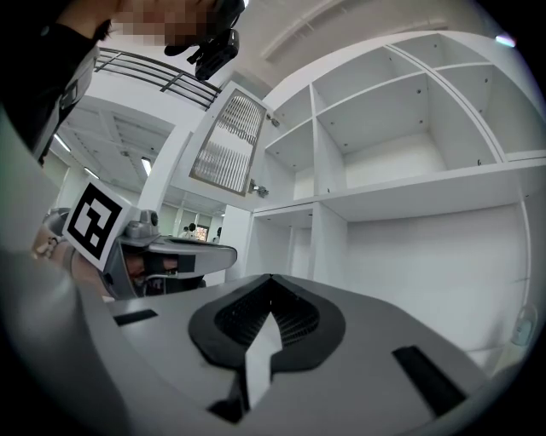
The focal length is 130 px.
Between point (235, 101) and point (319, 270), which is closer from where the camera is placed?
point (319, 270)

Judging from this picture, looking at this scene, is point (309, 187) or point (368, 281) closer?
point (368, 281)

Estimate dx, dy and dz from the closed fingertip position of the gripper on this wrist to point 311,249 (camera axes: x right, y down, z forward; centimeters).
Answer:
(9.6, 2.7, 16.9)

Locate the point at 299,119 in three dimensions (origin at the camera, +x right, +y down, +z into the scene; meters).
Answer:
(0.170, -0.578, 0.675)

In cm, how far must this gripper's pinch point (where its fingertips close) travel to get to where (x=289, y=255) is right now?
52.6

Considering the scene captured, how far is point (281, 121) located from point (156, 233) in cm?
84.6

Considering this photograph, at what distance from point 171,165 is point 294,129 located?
56.46 inches

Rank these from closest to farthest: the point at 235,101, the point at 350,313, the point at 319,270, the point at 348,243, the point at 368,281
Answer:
the point at 350,313 → the point at 319,270 → the point at 368,281 → the point at 348,243 → the point at 235,101

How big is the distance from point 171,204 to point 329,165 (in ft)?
21.748

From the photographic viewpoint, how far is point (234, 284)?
84mm

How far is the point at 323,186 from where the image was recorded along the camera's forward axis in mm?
317

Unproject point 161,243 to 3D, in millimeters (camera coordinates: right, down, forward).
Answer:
(-111, 29, 105)

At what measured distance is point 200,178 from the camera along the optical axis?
0.378 m

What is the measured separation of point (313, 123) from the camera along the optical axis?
0.363 metres

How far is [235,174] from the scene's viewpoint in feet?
1.534

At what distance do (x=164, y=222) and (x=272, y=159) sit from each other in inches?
250.14

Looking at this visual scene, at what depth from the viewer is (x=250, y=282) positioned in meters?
0.090

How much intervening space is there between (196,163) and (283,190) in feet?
1.326

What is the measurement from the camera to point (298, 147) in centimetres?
53.4

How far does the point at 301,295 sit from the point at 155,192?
1.607 meters

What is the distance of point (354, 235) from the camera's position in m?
0.418

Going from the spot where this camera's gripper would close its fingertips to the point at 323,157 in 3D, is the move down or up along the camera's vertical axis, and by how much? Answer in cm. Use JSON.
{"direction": "up", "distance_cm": 21.8}

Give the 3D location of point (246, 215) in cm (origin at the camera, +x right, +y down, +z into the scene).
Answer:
(-21.7, 1.5, 106.4)

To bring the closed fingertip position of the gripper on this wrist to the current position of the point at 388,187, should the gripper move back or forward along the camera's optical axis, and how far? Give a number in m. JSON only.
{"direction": "forward", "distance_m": 0.075}

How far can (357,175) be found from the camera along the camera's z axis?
0.449 meters

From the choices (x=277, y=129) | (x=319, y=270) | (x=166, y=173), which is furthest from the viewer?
(x=166, y=173)

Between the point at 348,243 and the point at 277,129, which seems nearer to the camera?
the point at 348,243
